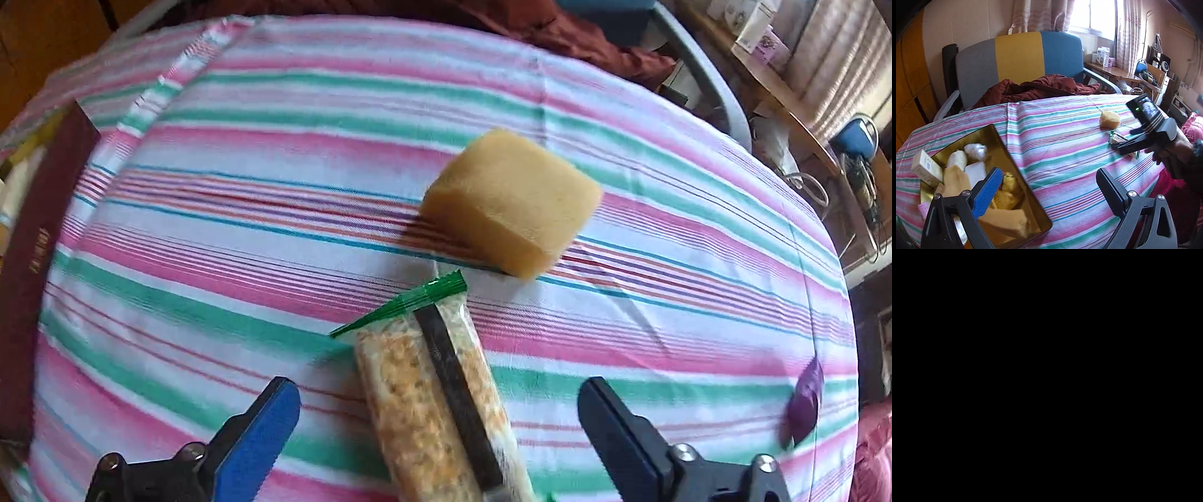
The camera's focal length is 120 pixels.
- d_depth(the gold tin seen at (1000, 153), the surface at (980, 187)) (m): 0.21
- Euclidean distance the gold tin seen at (1000, 153) to the surface at (1048, 44) (m): 0.92
- distance the surface at (980, 187) to the surface at (977, 111) (m): 0.46
- viewer distance to the surface at (1048, 44) (m): 0.75
